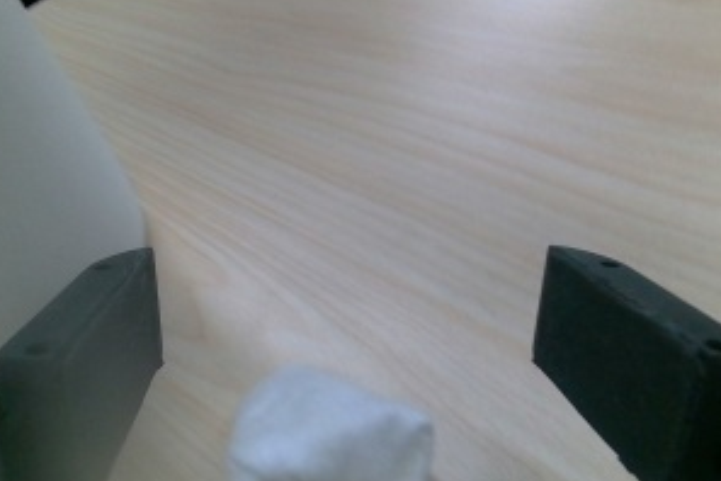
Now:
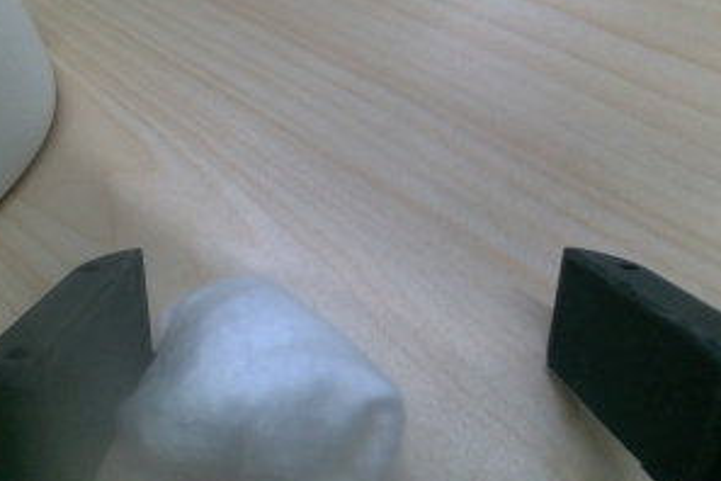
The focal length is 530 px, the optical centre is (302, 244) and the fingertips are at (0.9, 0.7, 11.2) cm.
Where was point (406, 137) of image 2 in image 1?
[412, 245]
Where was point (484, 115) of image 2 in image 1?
[469, 225]
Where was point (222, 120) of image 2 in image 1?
[272, 240]
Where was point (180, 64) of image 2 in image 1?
[236, 199]
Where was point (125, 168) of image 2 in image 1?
[204, 283]
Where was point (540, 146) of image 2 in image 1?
[511, 246]
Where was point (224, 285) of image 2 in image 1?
[292, 367]
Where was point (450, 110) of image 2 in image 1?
[443, 223]
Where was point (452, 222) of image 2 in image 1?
[452, 306]
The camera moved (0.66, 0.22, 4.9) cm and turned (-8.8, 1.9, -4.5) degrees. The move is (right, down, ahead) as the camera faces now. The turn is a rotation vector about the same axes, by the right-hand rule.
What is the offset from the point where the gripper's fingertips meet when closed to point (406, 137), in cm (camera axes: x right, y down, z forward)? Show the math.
Same point in image 1: (412, 245)
Lens distortion: small
Without the rotation = (412, 245) rotated by (8.8, -1.9, 4.5) degrees = (398, 171)
Parallax in y = 171 − 137 = 34 px
Pixels from centre = 171 − 244 = -73 px
Depth = (focal length × move down − pixels from centre × move ahead) ÷ parallax = (530 × 0.22 − (-73) × 4.9) ÷ 34 = (116.6 − (-357.7)) ÷ 34 = 474.3 ÷ 34 = 14.0 cm
Right of the camera = (x − centre x) × depth ÷ focal length = (406 − 302) × 14.0 ÷ 530 = 2.7 cm
Down from the camera = (y − centre y) × depth ÷ focal length = (137 − 244) × 14.0 ÷ 530 = -2.8 cm
Offset = (right, down, depth) − fingertips = (2.7, -2.8, 14.0) − (0.9, 0.7, 11.2) = (1.8, -3.5, 2.8) cm
Between the fingers? no
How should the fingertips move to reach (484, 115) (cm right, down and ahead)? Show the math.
Same point in image 1: (469, 225)
Lens distortion: small
Without the rotation = (469, 225) rotated by (8.8, -1.9, 4.5) degrees = (456, 156)
Parallax in y = 156 − 115 = 41 px
Pixels from centre = 156 − 244 = -88 px
Depth = (focal length × move down − pixels from centre × move ahead) ÷ parallax = (530 × 0.22 − (-88) × 4.9) ÷ 41 = (116.6 − (-431.2)) ÷ 41 = 547.8 ÷ 41 = 13.4 cm
Right of the camera = (x − centre x) × depth ÷ focal length = (484 − 302) × 13.4 ÷ 530 = 4.6 cm
Down from the camera = (y − centre y) × depth ÷ focal length = (115 − 244) × 13.4 ÷ 530 = -3.3 cm
Offset = (right, down, depth) − fingertips = (4.6, -3.3, 13.4) − (0.9, 0.7, 11.2) = (3.7, -4.0, 2.2) cm
Between the fingers? no
